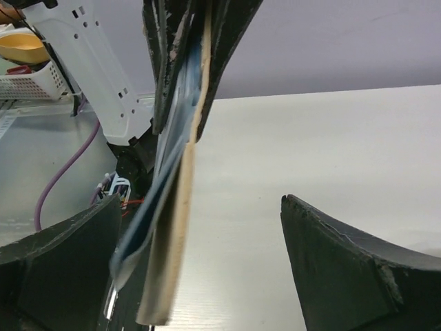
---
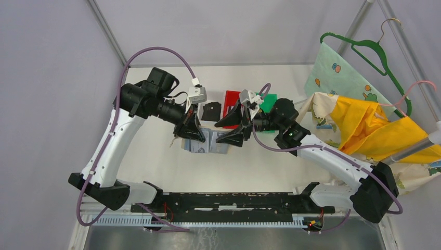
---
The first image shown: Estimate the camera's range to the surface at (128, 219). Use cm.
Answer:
49.7
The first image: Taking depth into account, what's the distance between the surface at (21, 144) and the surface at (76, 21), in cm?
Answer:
48.1
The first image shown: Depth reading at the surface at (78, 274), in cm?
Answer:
9.5
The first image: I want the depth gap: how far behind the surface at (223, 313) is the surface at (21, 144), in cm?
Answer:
28.0
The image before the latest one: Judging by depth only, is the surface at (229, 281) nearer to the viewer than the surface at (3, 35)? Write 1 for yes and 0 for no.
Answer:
1
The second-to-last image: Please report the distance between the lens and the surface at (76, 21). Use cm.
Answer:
32.3
